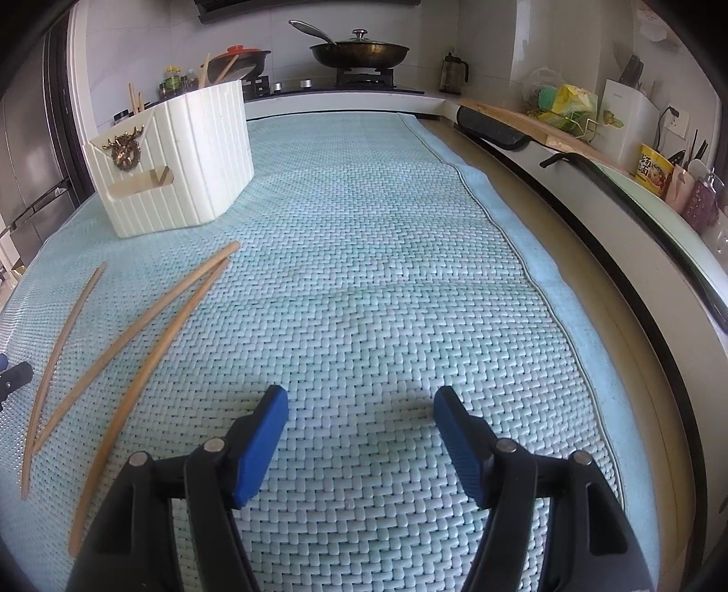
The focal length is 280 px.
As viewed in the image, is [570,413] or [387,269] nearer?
[570,413]

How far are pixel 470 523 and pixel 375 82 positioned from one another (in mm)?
1006

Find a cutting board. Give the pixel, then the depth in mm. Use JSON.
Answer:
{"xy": [523, 122], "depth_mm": 292}

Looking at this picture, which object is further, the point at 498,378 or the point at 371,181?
the point at 371,181

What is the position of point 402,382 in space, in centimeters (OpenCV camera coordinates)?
(2.1, 3.2, 13.1)

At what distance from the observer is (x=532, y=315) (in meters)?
0.161

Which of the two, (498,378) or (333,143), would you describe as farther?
(333,143)

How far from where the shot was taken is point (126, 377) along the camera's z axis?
123mm

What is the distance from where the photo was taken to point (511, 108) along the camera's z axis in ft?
1.886

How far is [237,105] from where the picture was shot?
206 mm

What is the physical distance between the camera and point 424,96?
546 millimetres

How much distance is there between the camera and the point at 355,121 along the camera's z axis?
49.3cm

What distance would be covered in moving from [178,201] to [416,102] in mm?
629

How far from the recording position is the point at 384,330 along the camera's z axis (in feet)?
0.494

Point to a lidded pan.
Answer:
(359, 52)

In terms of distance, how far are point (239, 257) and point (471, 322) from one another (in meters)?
0.167

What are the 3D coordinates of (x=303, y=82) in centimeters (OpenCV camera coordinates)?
(-16.0, -66.7, 58.1)

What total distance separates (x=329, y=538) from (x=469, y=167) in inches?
15.36

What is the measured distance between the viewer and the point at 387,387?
13.0cm
